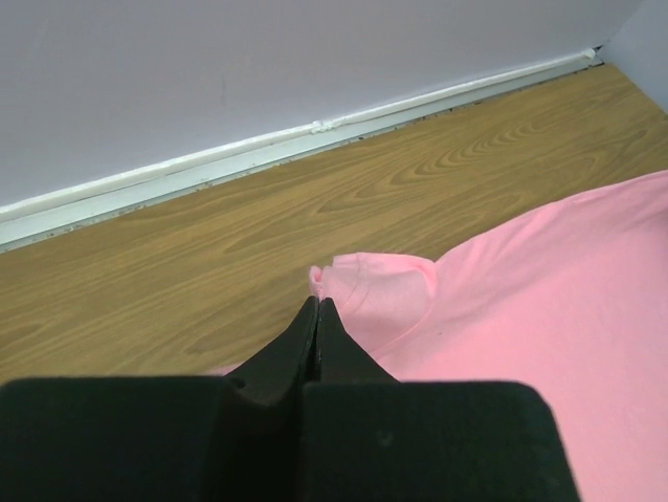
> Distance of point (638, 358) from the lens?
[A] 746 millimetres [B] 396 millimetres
B
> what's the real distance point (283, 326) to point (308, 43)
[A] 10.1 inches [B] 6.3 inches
A
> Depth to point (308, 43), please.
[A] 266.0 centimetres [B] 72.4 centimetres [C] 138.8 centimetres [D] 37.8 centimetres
D
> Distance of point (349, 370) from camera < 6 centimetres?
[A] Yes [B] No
B
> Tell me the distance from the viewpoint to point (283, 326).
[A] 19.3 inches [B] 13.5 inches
B
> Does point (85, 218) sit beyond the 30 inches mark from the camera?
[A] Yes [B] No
B
